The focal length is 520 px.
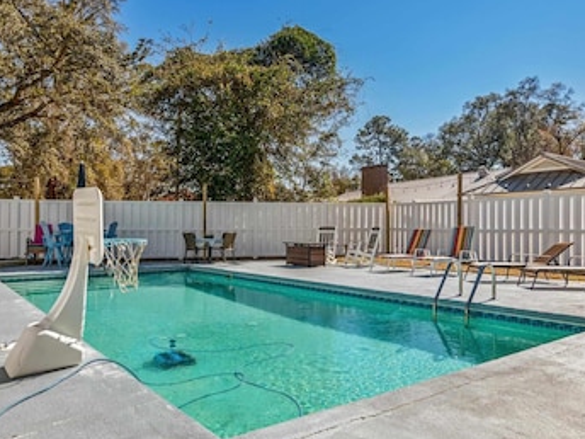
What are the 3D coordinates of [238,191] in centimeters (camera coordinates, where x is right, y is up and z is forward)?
(-179, 94, 1731)

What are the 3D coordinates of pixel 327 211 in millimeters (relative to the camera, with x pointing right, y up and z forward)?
(1033, 226, 15351)

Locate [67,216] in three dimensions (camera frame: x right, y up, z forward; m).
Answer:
(-5.79, 0.06, 13.29)

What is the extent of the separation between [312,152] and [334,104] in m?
1.80

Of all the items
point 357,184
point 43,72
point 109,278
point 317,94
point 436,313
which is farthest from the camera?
point 357,184

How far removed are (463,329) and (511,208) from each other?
249 inches

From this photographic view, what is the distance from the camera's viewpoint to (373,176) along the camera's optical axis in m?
22.0

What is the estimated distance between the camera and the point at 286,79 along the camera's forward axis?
16789mm

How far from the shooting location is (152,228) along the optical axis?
14.1m

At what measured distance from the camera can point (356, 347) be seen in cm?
574

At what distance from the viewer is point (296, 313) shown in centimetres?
771

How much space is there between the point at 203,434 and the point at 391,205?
41.2ft

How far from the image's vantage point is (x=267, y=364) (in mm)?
5122

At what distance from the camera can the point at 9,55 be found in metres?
14.1

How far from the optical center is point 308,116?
17371 mm

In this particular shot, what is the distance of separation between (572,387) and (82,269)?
3.25 metres

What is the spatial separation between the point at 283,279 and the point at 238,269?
182 centimetres

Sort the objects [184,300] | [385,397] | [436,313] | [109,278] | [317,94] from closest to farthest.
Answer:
[385,397]
[436,313]
[184,300]
[109,278]
[317,94]

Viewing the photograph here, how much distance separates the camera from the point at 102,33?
15761mm

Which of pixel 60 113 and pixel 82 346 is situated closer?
pixel 82 346

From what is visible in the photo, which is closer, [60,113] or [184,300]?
[184,300]

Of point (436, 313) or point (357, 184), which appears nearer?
point (436, 313)

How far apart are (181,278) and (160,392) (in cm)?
758
